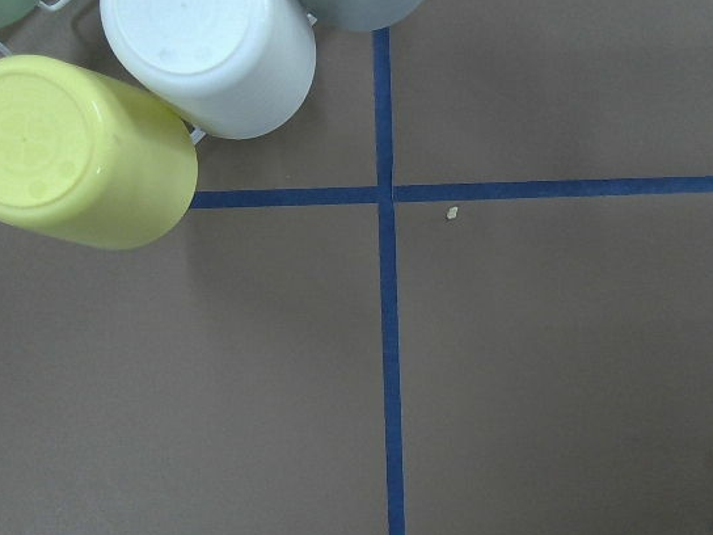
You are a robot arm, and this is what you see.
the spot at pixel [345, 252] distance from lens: 359 mm.
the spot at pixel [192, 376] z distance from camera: 362 mm.
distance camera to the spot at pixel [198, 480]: 364 mm.
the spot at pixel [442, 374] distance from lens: 361 mm.
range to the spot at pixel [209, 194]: 359 mm.
